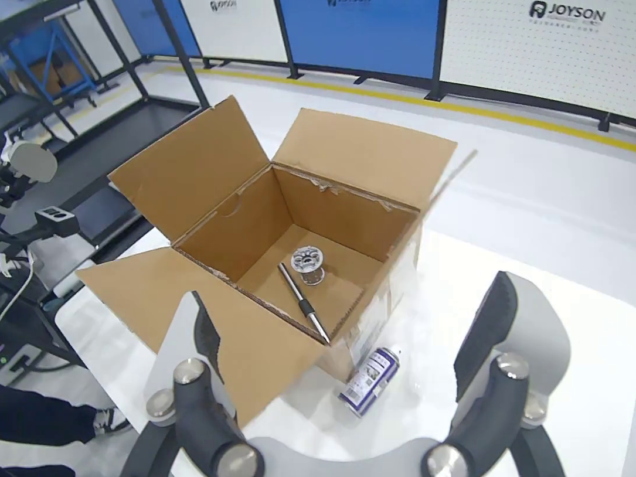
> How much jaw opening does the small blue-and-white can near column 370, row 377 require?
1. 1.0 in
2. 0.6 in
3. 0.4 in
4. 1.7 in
4.
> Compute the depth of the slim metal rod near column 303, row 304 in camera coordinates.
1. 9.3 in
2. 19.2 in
2.
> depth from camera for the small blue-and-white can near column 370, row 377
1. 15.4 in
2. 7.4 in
1.
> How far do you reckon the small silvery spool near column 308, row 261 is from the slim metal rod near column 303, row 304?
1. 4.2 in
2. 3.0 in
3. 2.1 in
2.
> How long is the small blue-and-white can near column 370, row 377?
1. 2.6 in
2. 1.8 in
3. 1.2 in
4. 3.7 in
4.
